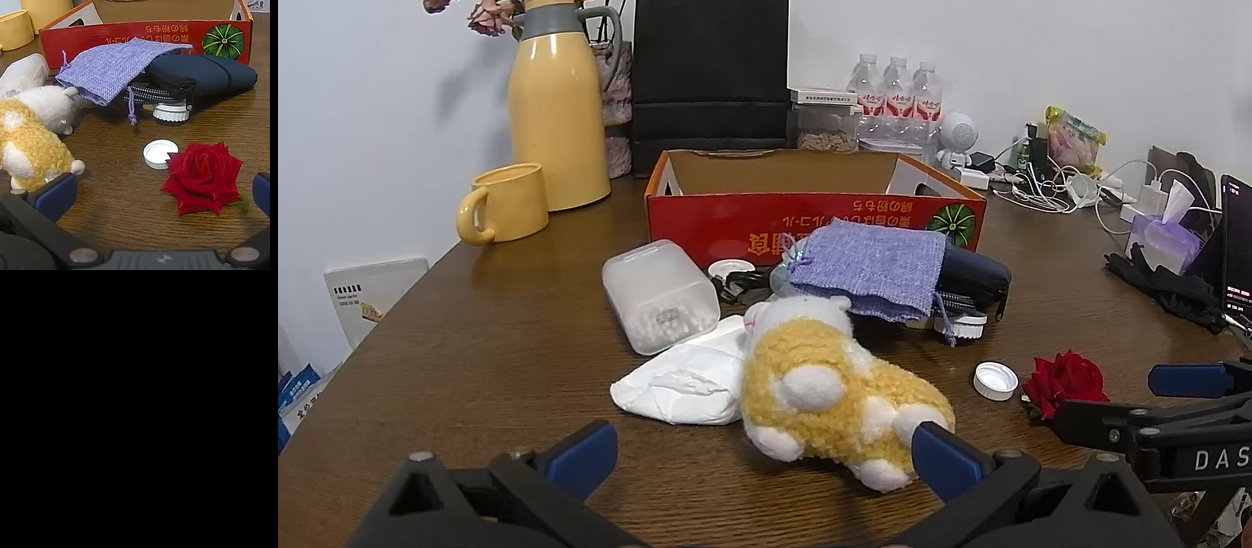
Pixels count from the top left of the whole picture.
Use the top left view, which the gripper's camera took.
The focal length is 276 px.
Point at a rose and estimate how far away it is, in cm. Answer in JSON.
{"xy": [204, 178], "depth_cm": 18.4}
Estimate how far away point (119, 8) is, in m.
0.590
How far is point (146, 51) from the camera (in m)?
0.290
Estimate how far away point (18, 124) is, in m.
0.207
